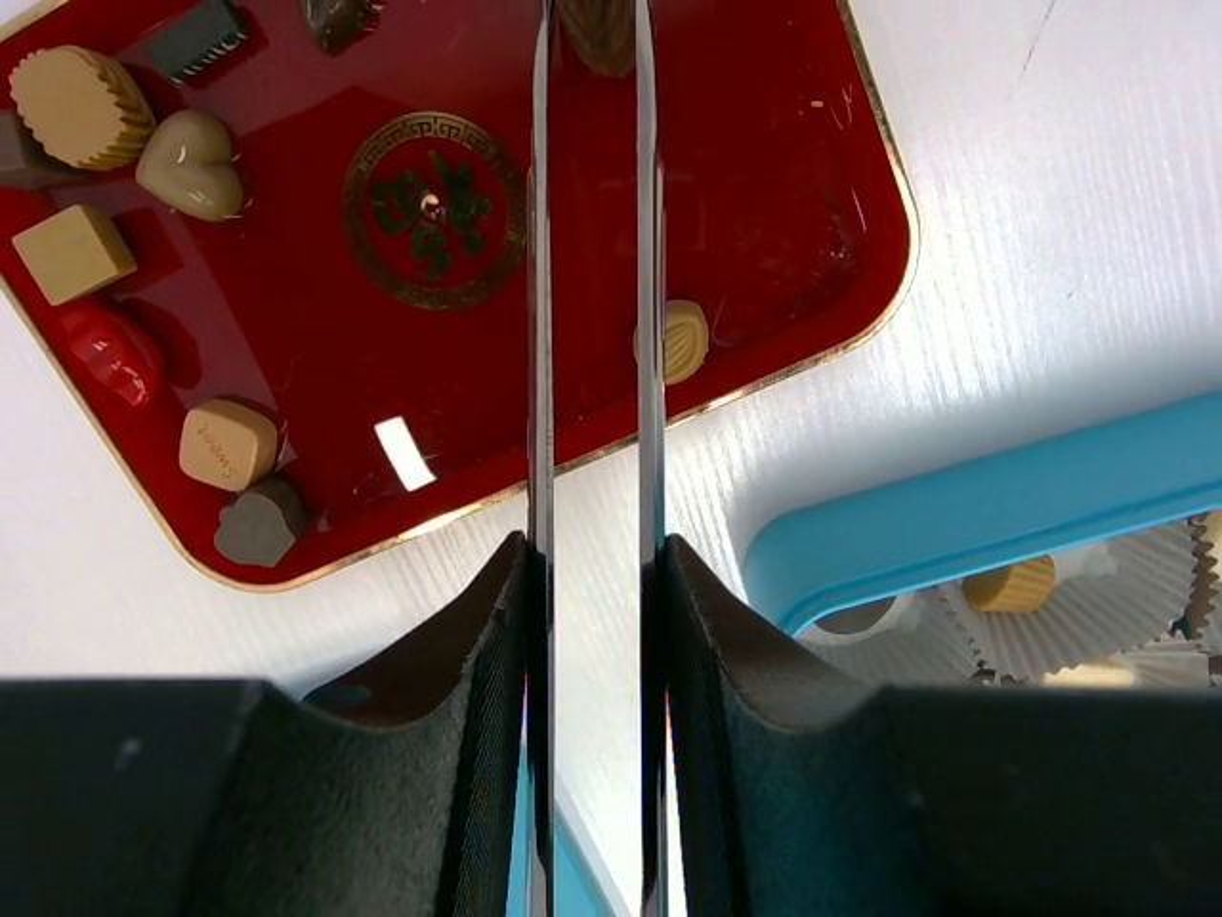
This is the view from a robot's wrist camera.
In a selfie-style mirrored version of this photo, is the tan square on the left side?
No.
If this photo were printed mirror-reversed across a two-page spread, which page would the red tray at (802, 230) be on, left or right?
Left.
